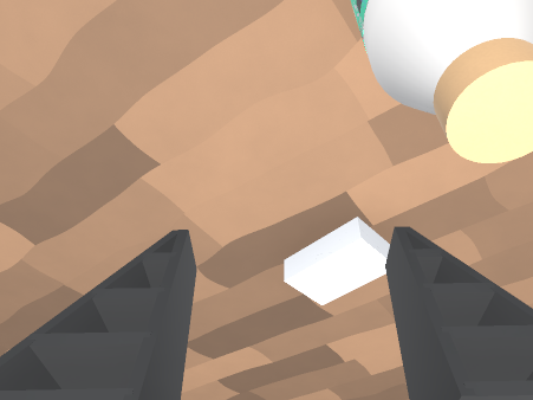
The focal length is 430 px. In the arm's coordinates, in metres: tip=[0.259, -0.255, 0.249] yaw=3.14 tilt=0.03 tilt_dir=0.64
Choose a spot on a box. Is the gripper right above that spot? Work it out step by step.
Box: at (338, 262)
Going straight down, the gripper lands at: (290, 16)
Offset right in the picture ≈ 0.040 m
Offset up in the picture ≈ -0.193 m
Picture right, in the arm's axes = (cos(yaw), sin(yaw)) = (cos(3.14), sin(3.14)) = (-1.000, 0.002)
Picture up, in the arm's axes = (-sin(yaw), cos(yaw)) = (-0.002, -1.000)
Move = offset right · picture right + offset up · picture up = 0.040 · (-1.000, 0.002) + (-0.193) · (-0.002, -1.000) = (-0.040, 0.193) m
New position = tip + move = (0.259, -0.255) + (-0.040, 0.193) = (0.219, -0.062) m
Length of the move = √((-0.040)² + 0.193²) = 0.197 m
Lined up (within 0.02 m)? 0.197 ≥ 0.02, so no
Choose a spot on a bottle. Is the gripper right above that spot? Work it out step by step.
Bottle: at (454, 27)
Going straight down, the gripper lands at: (290, 16)
Offset right in the picture ≈ 0.044 m
Offset up in the picture ≈ 0.046 m (as if seen from straight overhead; perspective puts the point's pixel below the landing spot)
Picture right, in the arm's axes = (cos(yaw), sin(yaw)) = (cos(3.14), sin(3.14)) = (-1.000, 0.002)
Picture up, in the arm's axes = (-sin(yaw), cos(yaw)) = (-0.002, -1.000)
Move = offset right · picture right + offset up · picture up = 0.044 · (-1.000, 0.002) + 0.046 · (-0.002, -1.000) = (-0.044, -0.046) m
New position = tip + move = (0.259, -0.255) + (-0.044, -0.046) = (0.215, -0.301) m
Length of the move = √((-0.044)² + (-0.046)²) = 0.064 m
Lined up (within 0.02 m)? 0.064 ≥ 0.02, so no
